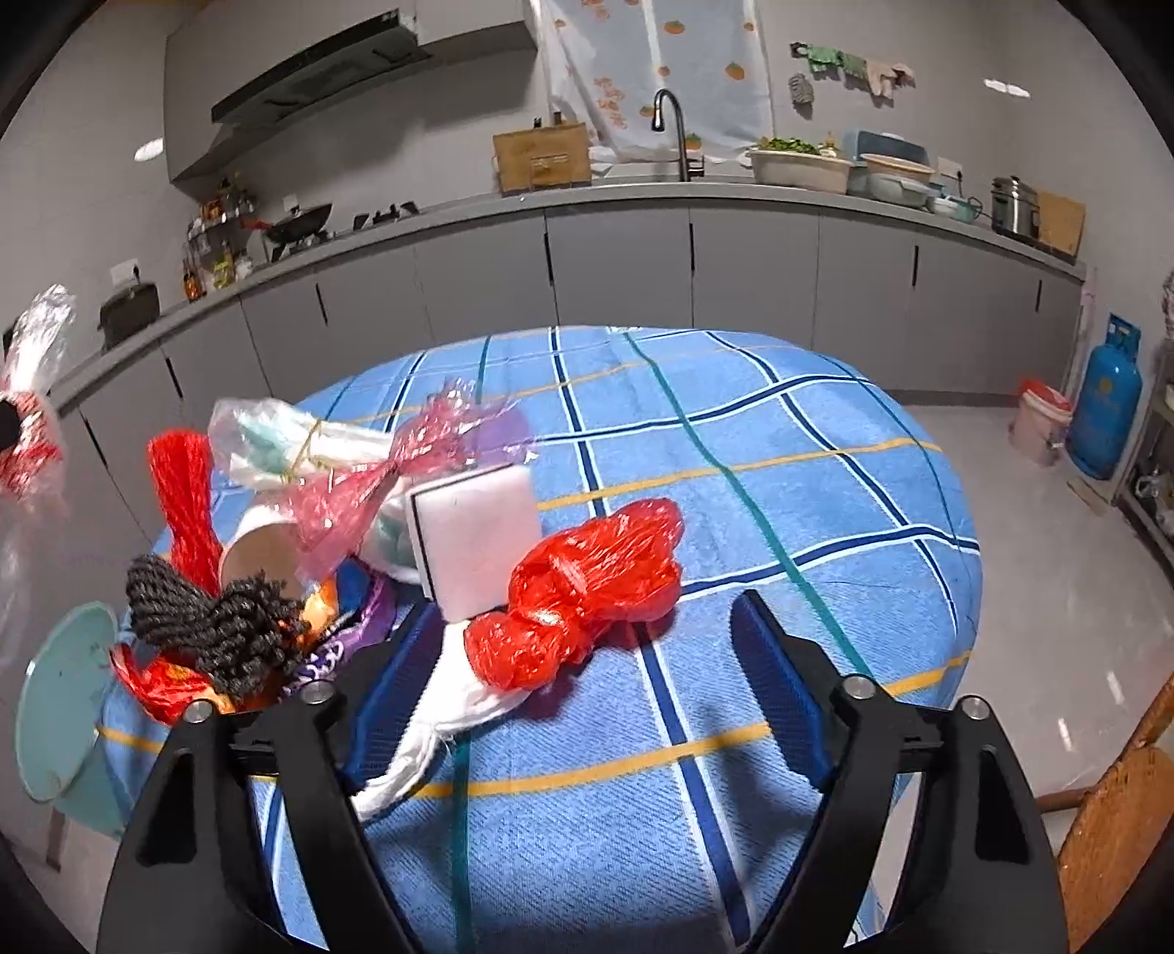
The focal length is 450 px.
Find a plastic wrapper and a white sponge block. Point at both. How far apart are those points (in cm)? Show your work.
Plastic wrapper: pixel (596, 574), depth: about 16.7 cm
White sponge block: pixel (475, 525), depth: about 18.3 cm
Offset across the image: about 5.2 cm
Depth offset = 18.3 - 16.7 = 1.6 cm
Distance = sqrt(offset across the image^2 + depth offset^2) = sqrt(5.2^2 + 1.6^2) = 5.4 cm
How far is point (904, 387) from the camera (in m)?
1.39
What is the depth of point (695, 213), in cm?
114.6
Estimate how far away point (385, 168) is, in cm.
149.7
